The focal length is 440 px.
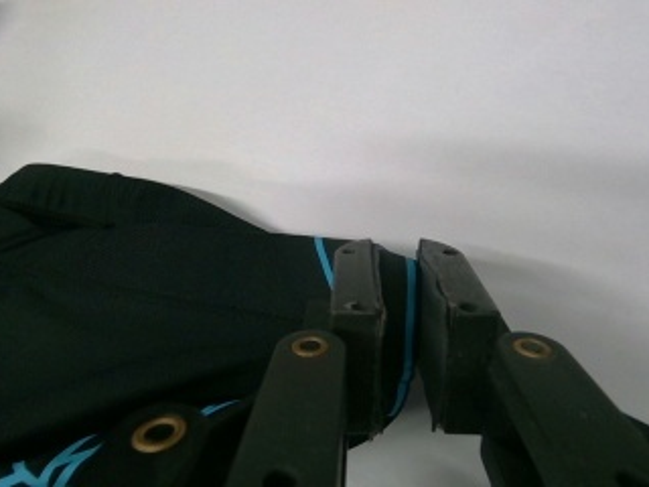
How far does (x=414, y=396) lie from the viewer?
3.86 inches

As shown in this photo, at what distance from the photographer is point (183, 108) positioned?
22.9cm

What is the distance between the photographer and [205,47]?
0.246 metres

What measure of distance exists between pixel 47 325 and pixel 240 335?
0.304 feet

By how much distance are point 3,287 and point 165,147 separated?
0.096m

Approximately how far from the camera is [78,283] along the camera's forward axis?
0.617 feet

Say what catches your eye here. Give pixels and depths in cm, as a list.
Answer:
- garment (124, 274): 18.0 cm

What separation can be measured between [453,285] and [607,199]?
0.236 ft

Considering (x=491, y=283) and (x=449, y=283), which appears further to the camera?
(x=491, y=283)

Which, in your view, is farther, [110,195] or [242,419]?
[110,195]

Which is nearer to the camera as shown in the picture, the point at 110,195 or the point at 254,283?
the point at 254,283

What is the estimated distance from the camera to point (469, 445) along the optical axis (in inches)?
4.29

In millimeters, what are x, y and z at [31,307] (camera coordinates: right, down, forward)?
(-123, 27, 191)

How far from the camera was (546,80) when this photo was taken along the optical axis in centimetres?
14.6

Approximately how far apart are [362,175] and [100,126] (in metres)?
0.173

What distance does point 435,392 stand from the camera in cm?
7.9

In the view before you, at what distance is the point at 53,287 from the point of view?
192 mm

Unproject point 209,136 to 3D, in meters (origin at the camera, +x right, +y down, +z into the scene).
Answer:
(-0.053, -0.050, 0.210)
